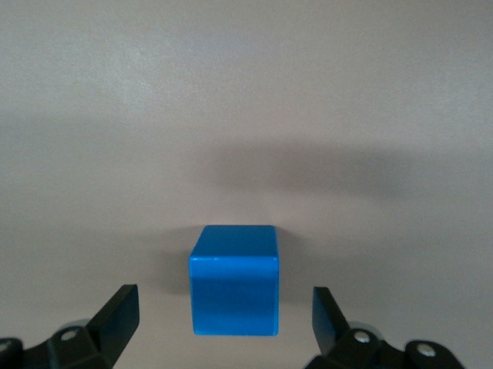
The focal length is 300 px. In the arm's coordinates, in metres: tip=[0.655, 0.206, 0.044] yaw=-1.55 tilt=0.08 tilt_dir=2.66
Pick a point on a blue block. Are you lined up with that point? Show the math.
Blue block: pixel (233, 261)
Going straight down, the gripper lands at: (228, 293)
Offset right in the picture ≈ 0.003 m
Offset up in the picture ≈ 0.022 m
Picture right, in the arm's axes = (cos(yaw), sin(yaw)) = (cos(-1.55), sin(-1.55)) = (0.021, -1.000)
Picture up, in the arm's axes = (-sin(yaw), cos(yaw)) = (1.000, 0.021)
Move = offset right · picture right + offset up · picture up = 0.003 · (0.021, -1.000) + 0.022 · (1.000, 0.021) = (0.022, -0.003) m
Target = tip + move = (0.655, 0.206) + (0.022, -0.003) = (0.677, 0.203) m
Distance to move = √(0.022² + (-0.003)²) = 0.022 m
Lined up (within 0.02 m)? 0.022 ≥ 0.02, so no
